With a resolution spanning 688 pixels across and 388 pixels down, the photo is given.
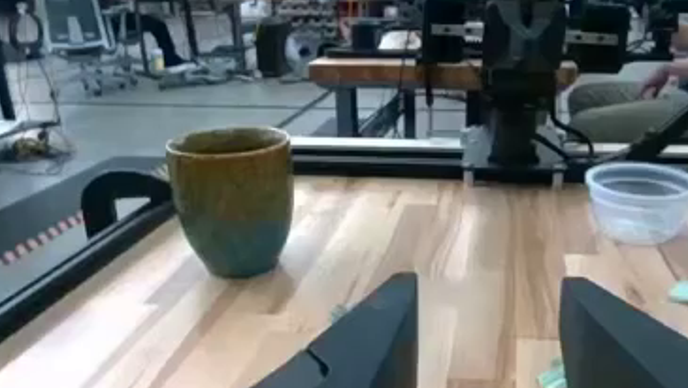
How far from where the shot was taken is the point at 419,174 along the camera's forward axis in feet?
2.547

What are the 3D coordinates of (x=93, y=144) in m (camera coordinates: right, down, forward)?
(-1.567, -0.316, 4.182)

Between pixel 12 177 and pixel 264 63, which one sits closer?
pixel 12 177

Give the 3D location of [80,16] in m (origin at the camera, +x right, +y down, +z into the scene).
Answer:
(-1.936, -1.330, 4.925)

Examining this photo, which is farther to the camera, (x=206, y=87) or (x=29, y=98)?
(x=206, y=87)

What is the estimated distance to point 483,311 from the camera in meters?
0.463

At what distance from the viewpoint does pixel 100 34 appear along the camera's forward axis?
5021 mm

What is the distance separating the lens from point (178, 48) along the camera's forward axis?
550.3 centimetres

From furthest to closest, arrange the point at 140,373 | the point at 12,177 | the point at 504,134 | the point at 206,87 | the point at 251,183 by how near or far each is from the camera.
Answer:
the point at 206,87 → the point at 12,177 → the point at 504,134 → the point at 251,183 → the point at 140,373

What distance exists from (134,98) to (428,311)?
522.7 centimetres

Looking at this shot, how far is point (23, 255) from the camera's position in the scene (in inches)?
112.64

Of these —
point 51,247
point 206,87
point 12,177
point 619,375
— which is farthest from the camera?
point 206,87

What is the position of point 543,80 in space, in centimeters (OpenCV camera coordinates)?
(22.9, -13.1, 67.6)

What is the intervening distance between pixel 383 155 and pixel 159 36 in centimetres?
489.8

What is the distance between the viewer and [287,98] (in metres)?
5.009

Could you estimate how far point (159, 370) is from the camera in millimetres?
434

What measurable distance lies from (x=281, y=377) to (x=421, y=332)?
385 mm

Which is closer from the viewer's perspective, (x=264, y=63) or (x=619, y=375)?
(x=619, y=375)

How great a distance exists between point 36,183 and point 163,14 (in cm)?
217.2

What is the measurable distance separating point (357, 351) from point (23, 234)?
3.364m

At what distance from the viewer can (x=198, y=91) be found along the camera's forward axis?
17.787 feet

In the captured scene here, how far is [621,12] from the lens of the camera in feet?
1.765

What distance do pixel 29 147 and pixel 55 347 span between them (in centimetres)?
413.1
